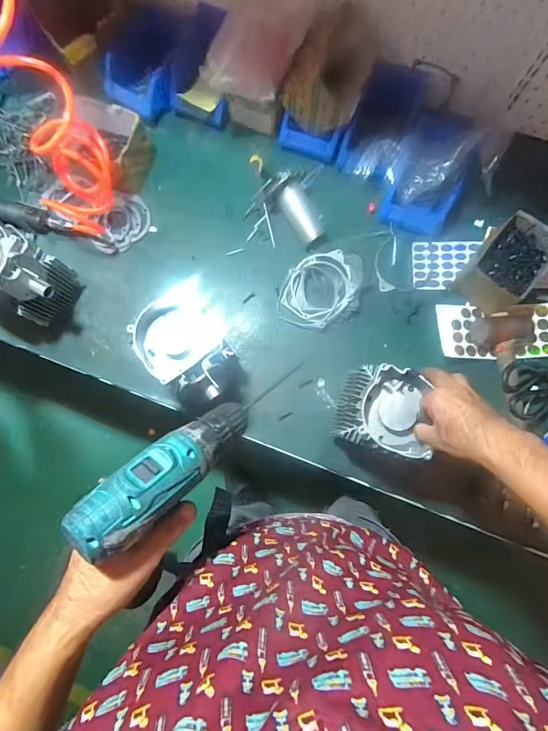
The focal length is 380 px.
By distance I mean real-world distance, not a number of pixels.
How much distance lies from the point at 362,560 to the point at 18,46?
3.789 feet

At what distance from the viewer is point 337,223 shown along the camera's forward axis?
91.7cm

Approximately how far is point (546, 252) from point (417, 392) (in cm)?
38.2

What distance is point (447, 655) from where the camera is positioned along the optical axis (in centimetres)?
21.6

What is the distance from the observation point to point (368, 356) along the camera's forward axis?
29.70 inches

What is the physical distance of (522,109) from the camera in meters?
0.75

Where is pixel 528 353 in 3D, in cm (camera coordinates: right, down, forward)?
(48.0, -2.1, 75.5)

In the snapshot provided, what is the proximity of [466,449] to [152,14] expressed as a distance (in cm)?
99.2

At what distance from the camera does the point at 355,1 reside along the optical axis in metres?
0.67

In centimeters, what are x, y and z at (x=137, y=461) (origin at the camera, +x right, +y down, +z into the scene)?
(-11.3, 7.9, 30.1)

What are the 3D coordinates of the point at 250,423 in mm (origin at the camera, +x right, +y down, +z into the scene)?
(-49, 118, 755)

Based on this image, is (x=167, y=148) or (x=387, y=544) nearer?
(x=387, y=544)

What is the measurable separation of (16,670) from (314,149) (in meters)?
0.90

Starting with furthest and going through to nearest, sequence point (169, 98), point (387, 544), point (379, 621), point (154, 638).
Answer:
1. point (169, 98)
2. point (387, 544)
3. point (154, 638)
4. point (379, 621)

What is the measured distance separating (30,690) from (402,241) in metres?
0.83

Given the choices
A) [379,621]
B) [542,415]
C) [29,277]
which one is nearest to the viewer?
[379,621]

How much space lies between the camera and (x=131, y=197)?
2.596 ft

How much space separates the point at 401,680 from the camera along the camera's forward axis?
19.8cm

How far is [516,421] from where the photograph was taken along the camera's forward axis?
69.2 centimetres

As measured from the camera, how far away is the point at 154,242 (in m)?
0.81

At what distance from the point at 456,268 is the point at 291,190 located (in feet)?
1.17

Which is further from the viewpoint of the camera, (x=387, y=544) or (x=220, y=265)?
(x=220, y=265)
